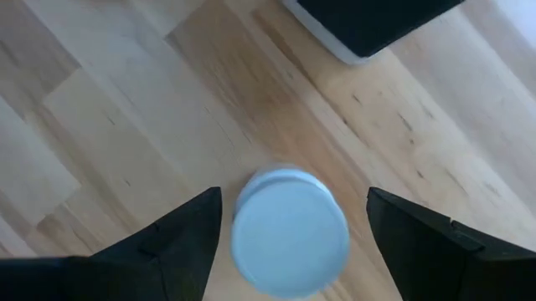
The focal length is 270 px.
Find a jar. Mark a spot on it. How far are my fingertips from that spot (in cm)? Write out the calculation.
Where the fingertips would meet: pixel (300, 198), depth: about 10.9 cm
Jar: pixel (290, 232), depth: about 8.0 cm
Forward = object depth - fingertip depth = 8.0 - 10.9 = -2.9 cm
Right of the fingertips: about -0.6 cm
Down from the fingertips: about 0.5 cm
Distance = sqrt(forward^2 + right^2 + down^2) = sqrt((-2.9)^2 + (-0.6)^2 + 0.5^2) = 3.0 cm
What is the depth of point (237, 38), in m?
0.152
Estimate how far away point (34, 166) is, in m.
0.151
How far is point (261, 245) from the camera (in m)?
0.081
